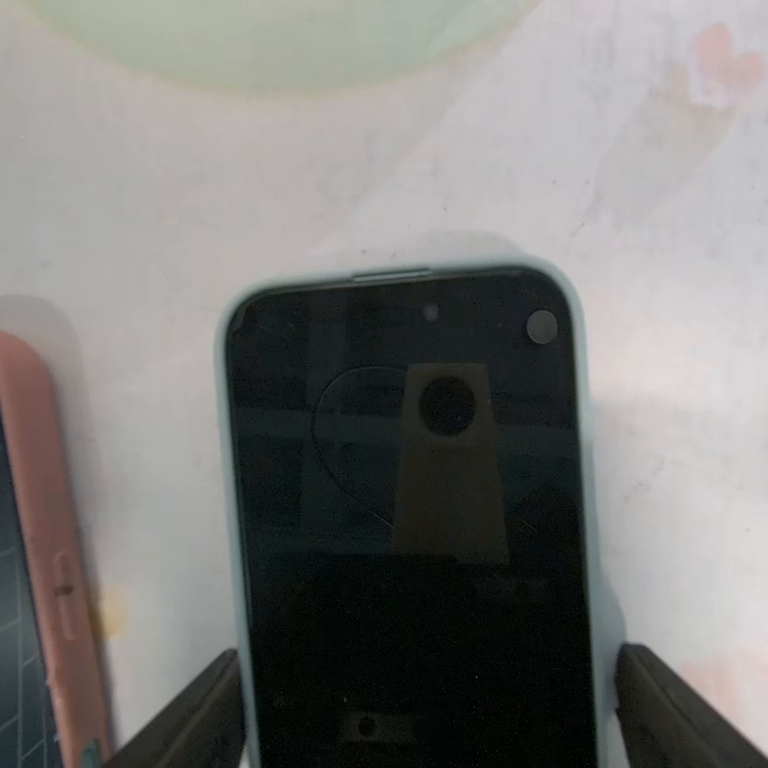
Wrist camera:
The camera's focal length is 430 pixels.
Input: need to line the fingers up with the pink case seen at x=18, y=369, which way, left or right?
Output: left
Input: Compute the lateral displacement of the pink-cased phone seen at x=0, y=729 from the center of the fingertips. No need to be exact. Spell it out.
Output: nine centimetres to the left
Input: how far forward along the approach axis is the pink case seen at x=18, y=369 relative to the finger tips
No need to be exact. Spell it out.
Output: two centimetres
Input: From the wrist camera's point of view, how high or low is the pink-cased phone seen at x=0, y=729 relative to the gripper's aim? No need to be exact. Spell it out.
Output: one centimetre down
